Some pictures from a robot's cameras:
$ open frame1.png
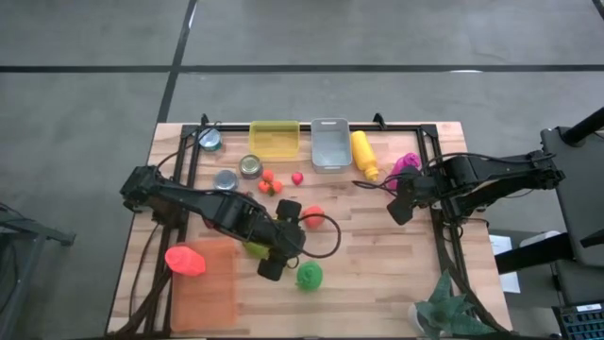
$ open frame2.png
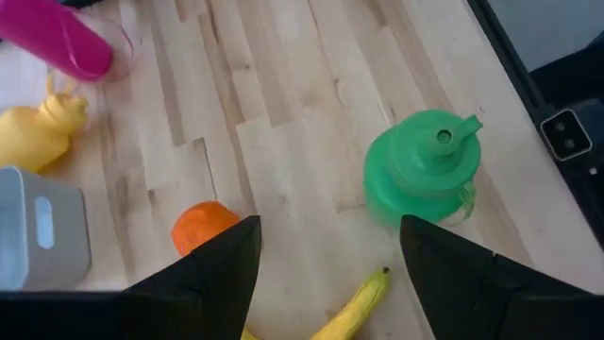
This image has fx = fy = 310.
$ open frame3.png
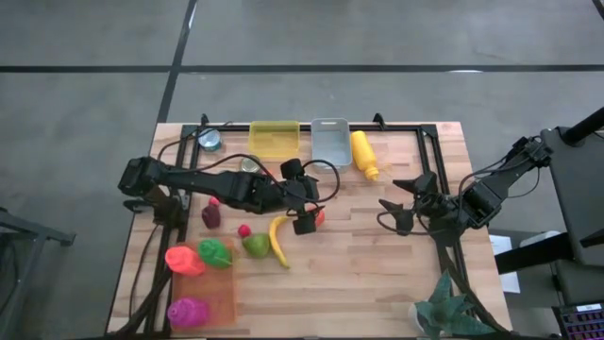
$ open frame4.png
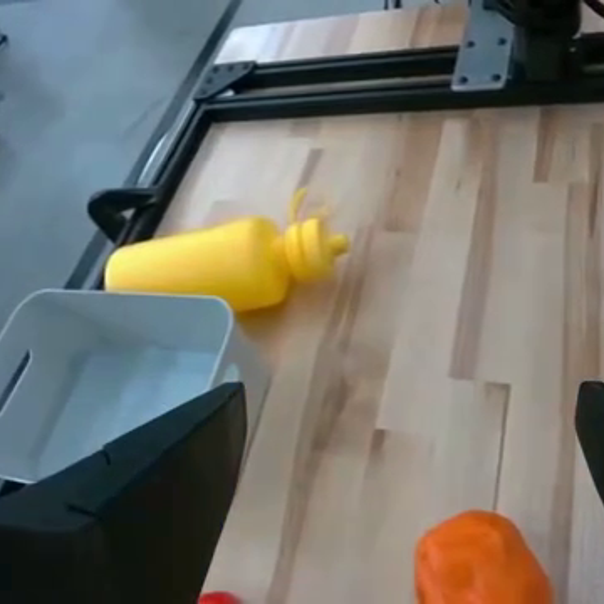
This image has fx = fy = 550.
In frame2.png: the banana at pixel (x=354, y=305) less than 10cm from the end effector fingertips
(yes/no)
no

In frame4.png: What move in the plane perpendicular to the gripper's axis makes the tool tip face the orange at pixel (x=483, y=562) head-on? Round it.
5cm to the right, 15cm down

